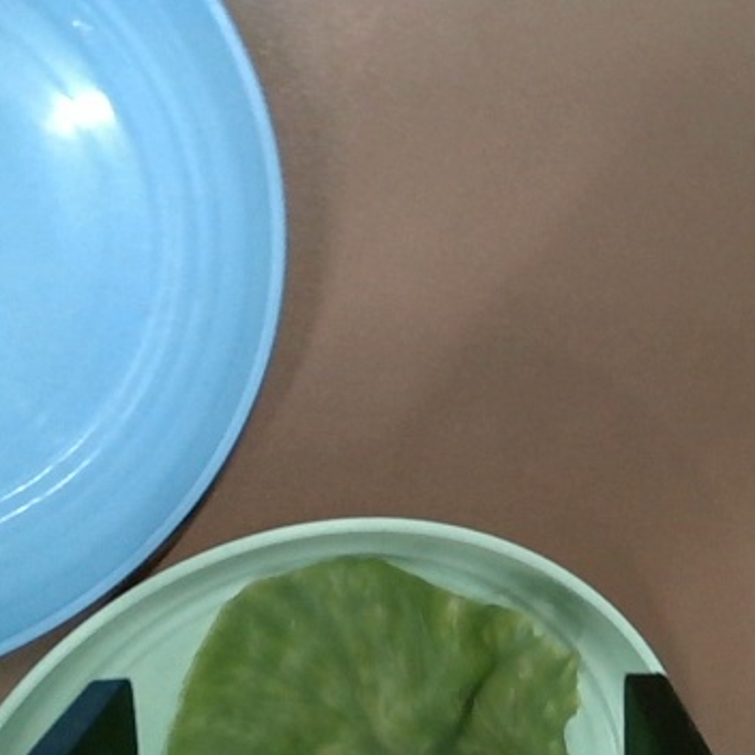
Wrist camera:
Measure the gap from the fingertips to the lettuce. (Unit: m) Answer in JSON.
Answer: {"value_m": 0.046}
